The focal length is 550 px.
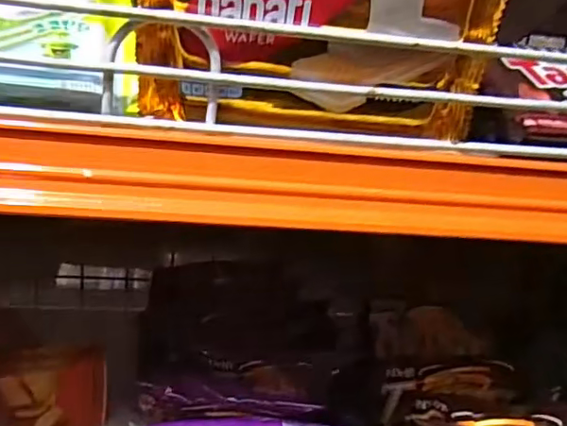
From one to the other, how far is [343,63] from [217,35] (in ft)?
0.17

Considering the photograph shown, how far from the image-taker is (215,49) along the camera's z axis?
0.21 metres

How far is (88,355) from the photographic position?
41.9 centimetres

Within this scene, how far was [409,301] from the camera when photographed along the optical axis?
0.61 m

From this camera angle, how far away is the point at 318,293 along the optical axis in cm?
50.1

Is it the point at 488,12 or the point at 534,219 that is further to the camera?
the point at 534,219

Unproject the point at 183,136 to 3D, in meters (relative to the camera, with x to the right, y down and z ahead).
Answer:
(-0.040, -0.031, 0.217)

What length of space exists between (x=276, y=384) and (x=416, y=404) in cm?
10.1

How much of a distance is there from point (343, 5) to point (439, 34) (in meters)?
0.04

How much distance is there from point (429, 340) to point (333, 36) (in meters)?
0.32

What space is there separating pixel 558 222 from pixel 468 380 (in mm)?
177

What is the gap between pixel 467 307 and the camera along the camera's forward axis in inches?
24.30

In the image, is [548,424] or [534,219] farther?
[548,424]

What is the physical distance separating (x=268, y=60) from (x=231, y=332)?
0.28 metres

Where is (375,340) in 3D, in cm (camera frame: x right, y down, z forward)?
(7.3, 10.3, 46.1)

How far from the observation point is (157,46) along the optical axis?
0.22m

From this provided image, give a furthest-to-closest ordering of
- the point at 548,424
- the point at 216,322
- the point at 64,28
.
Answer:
the point at 216,322
the point at 548,424
the point at 64,28

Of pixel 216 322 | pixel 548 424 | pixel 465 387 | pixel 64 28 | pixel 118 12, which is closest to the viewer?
pixel 118 12

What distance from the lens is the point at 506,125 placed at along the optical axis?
25.4 cm

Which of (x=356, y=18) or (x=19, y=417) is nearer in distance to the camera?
(x=356, y=18)

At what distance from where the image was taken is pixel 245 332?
445 mm

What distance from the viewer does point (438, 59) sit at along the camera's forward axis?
226mm

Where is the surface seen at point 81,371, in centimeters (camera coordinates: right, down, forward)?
(-15.2, 11.9, 41.0)
